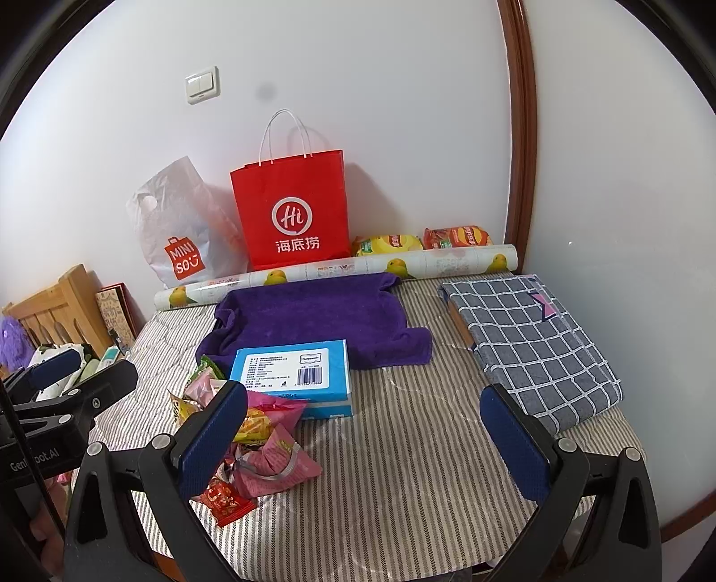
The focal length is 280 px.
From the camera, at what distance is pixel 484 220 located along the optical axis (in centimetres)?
70.8

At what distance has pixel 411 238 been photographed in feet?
2.160

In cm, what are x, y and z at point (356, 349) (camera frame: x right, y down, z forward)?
(-1.0, 6.3, 38.6)

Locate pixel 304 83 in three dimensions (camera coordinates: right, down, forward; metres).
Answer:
(-0.137, -0.507, 0.472)

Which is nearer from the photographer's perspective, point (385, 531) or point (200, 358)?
point (385, 531)

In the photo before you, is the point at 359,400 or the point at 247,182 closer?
the point at 359,400

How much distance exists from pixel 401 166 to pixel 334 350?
0.493 metres

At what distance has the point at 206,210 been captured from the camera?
49.2 cm

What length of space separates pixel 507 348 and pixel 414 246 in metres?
0.352

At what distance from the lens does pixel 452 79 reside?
0.482 metres

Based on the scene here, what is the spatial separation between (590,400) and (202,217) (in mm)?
757

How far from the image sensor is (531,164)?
563mm

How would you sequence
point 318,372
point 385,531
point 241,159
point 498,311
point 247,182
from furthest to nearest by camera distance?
point 241,159, point 247,182, point 498,311, point 318,372, point 385,531

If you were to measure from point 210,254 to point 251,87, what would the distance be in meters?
0.411

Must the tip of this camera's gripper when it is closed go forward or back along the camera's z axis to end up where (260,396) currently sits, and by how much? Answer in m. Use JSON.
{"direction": "forward", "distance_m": 0.153}

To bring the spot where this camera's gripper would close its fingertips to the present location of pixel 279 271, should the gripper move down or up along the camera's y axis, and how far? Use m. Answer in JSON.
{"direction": "up", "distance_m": 0.106}

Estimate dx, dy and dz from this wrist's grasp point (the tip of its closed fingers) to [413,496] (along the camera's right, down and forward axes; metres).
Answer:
(0.053, 0.170, 0.113)

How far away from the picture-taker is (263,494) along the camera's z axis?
0.238m

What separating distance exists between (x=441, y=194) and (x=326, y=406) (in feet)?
1.943

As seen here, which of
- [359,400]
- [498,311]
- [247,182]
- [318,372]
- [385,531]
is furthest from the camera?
[247,182]

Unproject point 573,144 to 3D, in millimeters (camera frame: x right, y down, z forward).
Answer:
(469, -358, 401)

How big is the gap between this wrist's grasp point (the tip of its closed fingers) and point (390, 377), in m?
0.268

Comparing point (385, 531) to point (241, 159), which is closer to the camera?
point (385, 531)

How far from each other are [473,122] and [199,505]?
91.3cm

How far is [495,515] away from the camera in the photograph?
8.16 inches

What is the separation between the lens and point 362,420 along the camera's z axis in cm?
32.9

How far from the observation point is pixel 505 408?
8.6 centimetres
